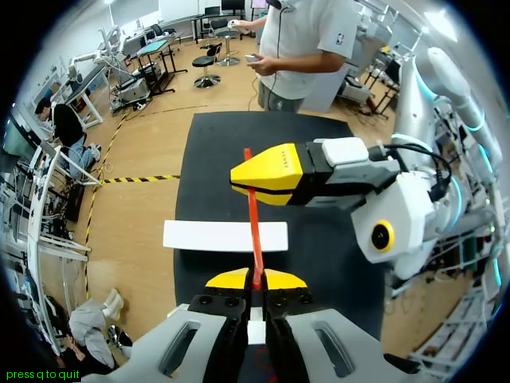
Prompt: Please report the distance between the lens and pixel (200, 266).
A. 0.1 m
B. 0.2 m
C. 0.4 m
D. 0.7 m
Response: C. 0.4 m

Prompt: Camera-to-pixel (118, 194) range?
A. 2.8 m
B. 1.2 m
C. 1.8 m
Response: B. 1.2 m

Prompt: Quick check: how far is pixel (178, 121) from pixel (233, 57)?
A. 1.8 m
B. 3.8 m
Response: A. 1.8 m

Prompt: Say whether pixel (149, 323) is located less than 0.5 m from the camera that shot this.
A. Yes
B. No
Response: B. No

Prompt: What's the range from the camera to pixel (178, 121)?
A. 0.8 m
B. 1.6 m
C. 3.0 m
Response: B. 1.6 m

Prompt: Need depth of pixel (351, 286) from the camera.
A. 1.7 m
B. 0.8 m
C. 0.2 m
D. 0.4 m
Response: D. 0.4 m

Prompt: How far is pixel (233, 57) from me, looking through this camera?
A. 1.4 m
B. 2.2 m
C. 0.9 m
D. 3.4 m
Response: B. 2.2 m

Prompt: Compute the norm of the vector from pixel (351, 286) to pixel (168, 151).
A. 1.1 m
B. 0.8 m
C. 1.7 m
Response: C. 1.7 m

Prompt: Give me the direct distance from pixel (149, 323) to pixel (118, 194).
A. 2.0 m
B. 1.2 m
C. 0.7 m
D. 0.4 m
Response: B. 1.2 m

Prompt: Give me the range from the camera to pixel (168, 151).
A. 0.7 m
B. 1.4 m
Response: B. 1.4 m

